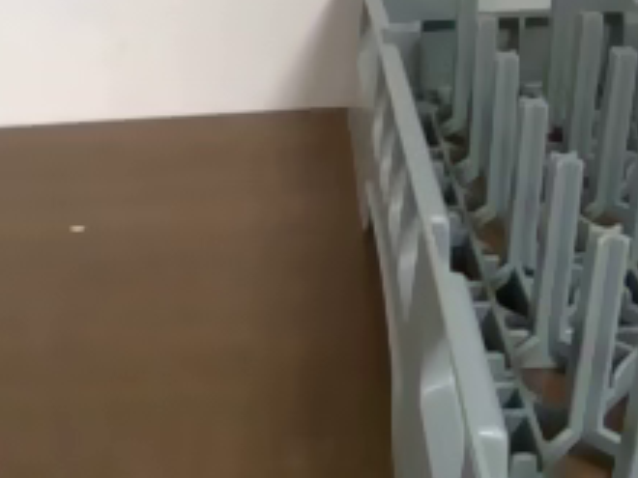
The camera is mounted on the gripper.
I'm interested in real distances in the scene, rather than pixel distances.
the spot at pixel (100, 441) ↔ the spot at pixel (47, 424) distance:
2.5 centimeters
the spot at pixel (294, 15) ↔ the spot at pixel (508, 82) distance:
22.1 centimeters
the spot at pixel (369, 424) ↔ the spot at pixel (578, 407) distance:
7.9 centimeters
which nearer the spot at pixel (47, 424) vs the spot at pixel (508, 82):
the spot at pixel (47, 424)
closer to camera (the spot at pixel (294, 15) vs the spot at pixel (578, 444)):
the spot at pixel (578, 444)
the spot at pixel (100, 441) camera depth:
36.4 centimeters
